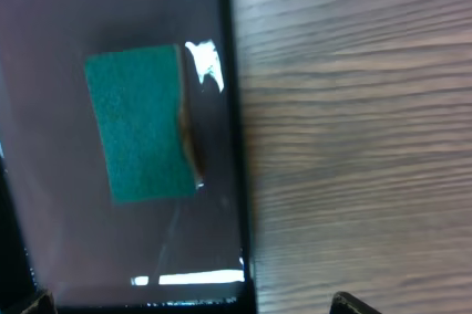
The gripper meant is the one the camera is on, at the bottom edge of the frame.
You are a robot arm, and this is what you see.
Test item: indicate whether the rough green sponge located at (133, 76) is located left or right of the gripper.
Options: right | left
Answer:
left
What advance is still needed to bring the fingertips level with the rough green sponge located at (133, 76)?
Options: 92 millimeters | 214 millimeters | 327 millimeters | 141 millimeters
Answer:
141 millimeters
